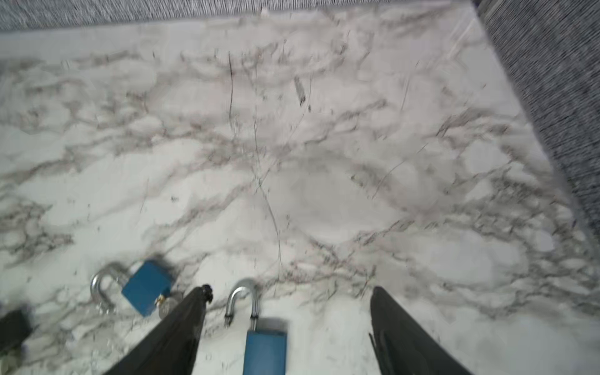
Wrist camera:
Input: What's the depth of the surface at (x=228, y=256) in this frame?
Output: 223 mm
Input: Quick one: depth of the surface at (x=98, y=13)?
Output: 357 mm
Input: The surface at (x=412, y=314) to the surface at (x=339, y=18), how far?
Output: 387 mm
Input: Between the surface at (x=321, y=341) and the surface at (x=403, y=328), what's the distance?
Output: 162 mm
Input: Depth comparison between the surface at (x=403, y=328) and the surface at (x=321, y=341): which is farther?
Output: the surface at (x=321, y=341)
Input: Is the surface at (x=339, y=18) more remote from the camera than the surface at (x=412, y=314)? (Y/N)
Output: Y
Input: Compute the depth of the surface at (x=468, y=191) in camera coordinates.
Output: 241 mm
